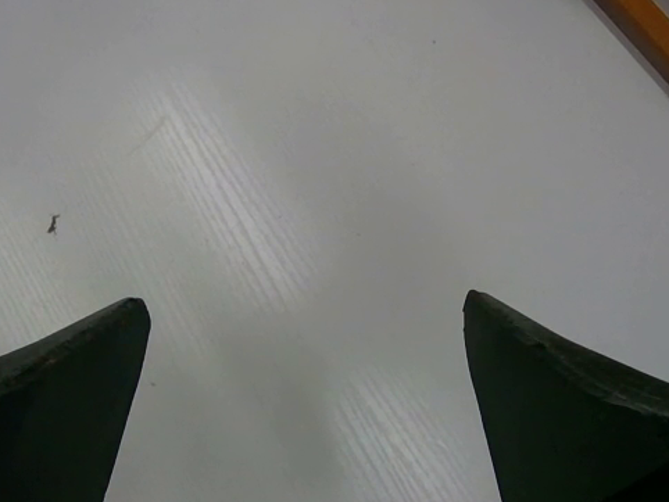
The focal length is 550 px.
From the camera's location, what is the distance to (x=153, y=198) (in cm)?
33.8

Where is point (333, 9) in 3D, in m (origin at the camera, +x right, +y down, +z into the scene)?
(-0.001, -0.174, 0.388)

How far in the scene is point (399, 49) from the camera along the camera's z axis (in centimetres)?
38.4

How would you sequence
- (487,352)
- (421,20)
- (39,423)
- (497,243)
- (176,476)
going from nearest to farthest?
1. (39,423)
2. (487,352)
3. (176,476)
4. (497,243)
5. (421,20)

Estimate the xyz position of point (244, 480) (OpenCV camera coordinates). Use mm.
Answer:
(-49, 125, 300)

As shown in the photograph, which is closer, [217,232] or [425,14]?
[217,232]

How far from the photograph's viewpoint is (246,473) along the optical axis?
11.87 inches

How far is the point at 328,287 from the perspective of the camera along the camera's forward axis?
0.33 m

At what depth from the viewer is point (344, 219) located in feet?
1.14

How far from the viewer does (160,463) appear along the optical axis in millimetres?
298

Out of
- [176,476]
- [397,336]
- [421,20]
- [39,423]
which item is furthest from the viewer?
[421,20]

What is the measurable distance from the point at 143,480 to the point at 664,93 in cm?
42.9

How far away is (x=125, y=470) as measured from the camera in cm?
29.5

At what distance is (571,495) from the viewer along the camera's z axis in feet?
0.28

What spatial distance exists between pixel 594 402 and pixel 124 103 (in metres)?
0.35

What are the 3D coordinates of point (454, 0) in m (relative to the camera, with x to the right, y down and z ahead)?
(0.089, -0.185, 0.400)

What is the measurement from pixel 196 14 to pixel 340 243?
192 mm

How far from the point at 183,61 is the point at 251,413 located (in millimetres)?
234

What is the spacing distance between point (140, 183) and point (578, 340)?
0.29m

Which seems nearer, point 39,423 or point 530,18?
point 39,423

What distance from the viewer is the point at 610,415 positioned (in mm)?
74

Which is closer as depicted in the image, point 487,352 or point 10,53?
point 487,352
